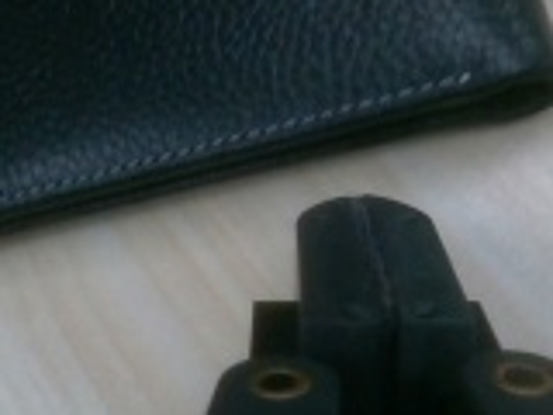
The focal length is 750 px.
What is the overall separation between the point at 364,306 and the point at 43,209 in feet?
0.248

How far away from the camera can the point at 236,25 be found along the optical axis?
128mm

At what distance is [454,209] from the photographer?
122 millimetres

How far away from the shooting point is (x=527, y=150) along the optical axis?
12.2cm

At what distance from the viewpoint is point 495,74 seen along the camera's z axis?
4.50 inches

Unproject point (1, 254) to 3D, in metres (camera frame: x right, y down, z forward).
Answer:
(-0.051, 0.009, 0.141)

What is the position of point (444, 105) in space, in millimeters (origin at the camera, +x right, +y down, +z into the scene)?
(26, -16, 118)

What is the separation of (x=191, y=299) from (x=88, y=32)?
0.169 ft

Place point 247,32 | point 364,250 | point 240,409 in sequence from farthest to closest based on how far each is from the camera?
1. point 247,32
2. point 364,250
3. point 240,409

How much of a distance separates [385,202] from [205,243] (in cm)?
4.5

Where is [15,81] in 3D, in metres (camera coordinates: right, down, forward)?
(-0.048, -0.023, 0.138)

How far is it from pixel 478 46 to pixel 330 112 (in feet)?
0.082

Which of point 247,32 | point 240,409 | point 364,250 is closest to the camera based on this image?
point 240,409

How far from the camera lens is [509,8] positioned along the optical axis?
0.117 m

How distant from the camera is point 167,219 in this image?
5.30 inches

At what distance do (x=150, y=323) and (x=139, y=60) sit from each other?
45 mm

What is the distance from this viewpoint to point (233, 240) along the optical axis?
0.428ft

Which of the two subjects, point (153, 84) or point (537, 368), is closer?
point (537, 368)

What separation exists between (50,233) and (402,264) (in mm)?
80

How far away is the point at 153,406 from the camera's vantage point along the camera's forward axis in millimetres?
124

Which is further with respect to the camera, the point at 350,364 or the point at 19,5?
the point at 19,5

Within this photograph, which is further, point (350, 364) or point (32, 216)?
point (32, 216)

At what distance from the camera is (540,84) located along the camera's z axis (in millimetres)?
117
